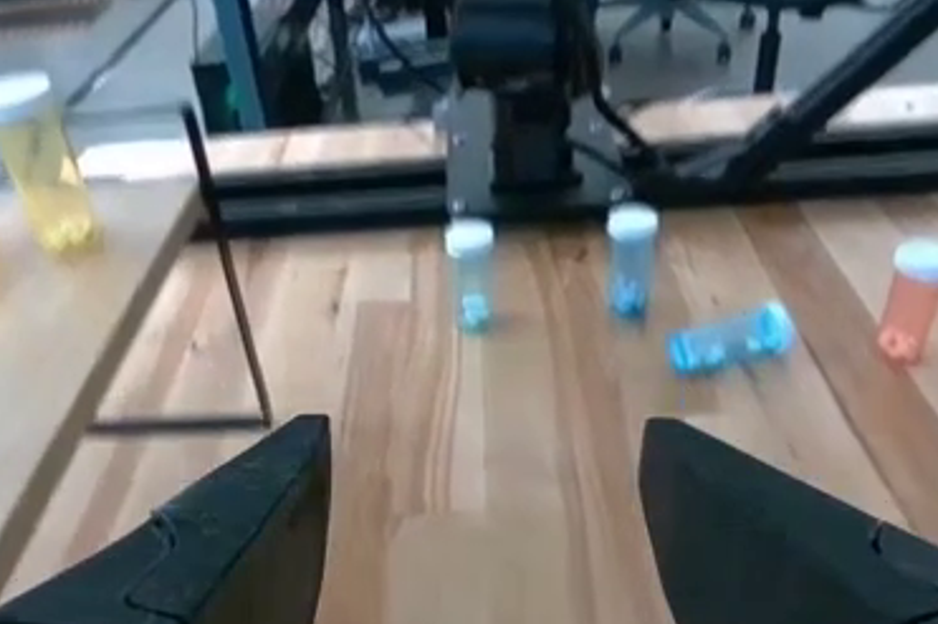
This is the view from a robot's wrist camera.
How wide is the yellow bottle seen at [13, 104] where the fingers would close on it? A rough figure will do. roughly 2 centimeters
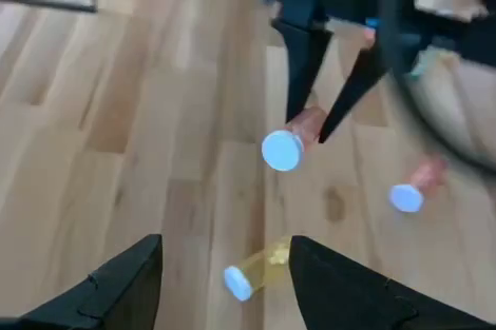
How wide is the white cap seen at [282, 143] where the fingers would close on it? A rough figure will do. roughly 3 centimeters
